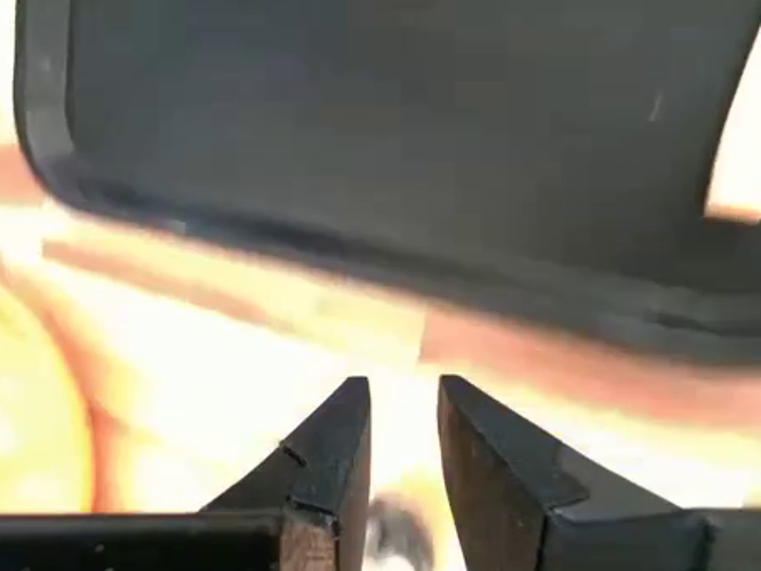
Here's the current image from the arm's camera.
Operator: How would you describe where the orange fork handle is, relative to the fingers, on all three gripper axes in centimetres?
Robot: right 13.2 cm / up 5.1 cm / forward 10.6 cm
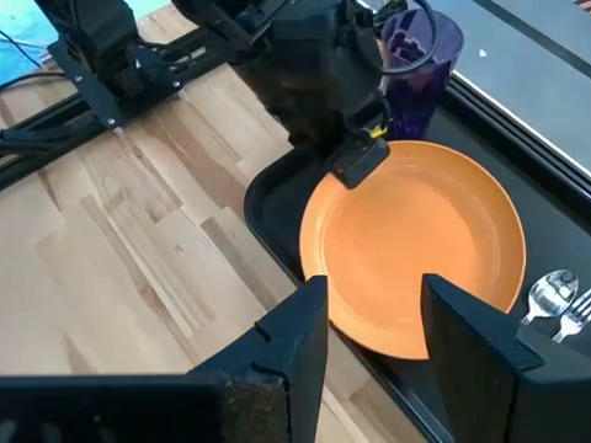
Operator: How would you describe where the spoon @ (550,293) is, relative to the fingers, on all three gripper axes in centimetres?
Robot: right 23.9 cm / down 18.7 cm / forward 31.6 cm
